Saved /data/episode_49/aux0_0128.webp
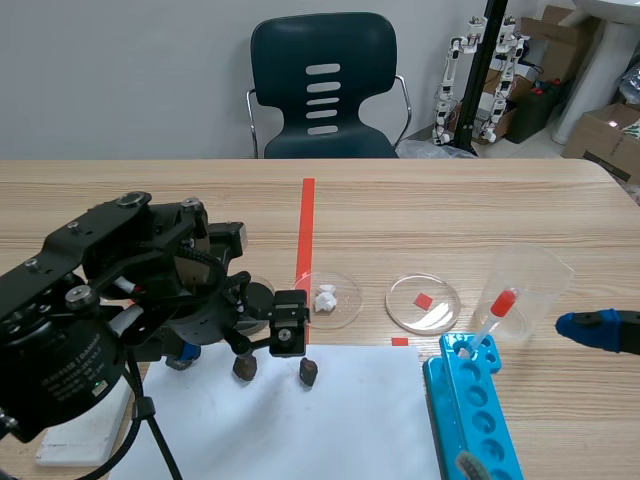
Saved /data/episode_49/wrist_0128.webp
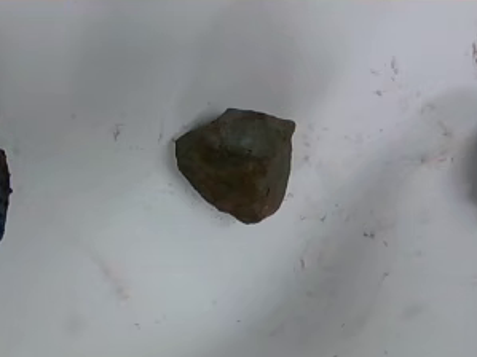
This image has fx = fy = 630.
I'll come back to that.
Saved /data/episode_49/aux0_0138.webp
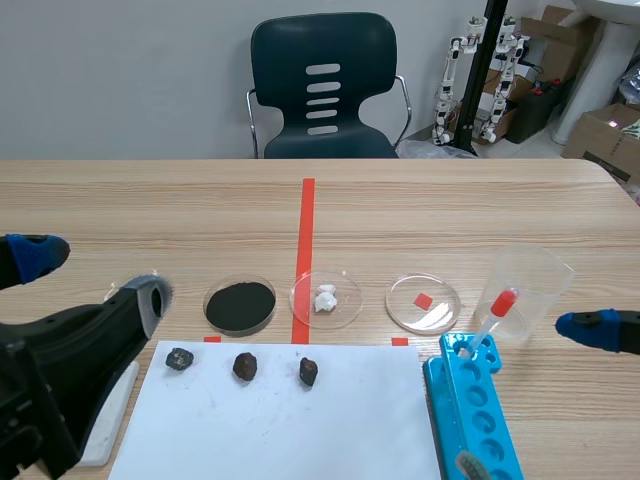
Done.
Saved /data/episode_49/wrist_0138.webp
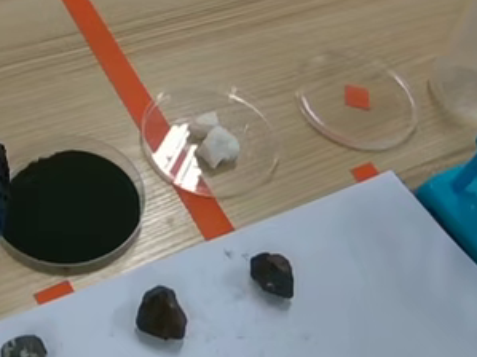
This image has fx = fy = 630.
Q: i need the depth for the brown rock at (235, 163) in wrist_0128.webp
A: Around 4.9 inches.
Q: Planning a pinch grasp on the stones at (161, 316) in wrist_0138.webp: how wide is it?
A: Looks like 0.9 inches.
